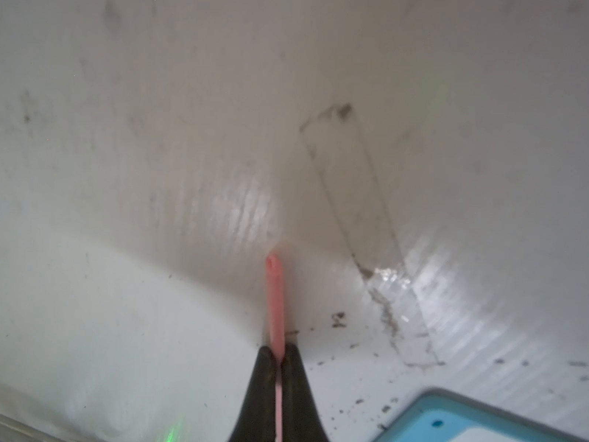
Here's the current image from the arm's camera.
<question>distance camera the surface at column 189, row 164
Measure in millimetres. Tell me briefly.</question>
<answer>Depth: 65 millimetres.</answer>
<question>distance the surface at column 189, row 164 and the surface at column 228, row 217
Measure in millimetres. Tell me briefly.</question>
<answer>Looks like 17 millimetres.</answer>
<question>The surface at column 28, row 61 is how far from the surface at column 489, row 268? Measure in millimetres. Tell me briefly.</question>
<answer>About 127 millimetres.</answer>
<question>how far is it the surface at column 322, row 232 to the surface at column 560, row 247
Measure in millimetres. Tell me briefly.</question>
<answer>Roughly 54 millimetres in a straight line.</answer>
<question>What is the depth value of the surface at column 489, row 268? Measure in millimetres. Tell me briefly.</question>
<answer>Roughly 66 millimetres from the viewpoint.</answer>
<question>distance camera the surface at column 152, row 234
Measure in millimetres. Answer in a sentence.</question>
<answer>I'd say 79 millimetres.</answer>
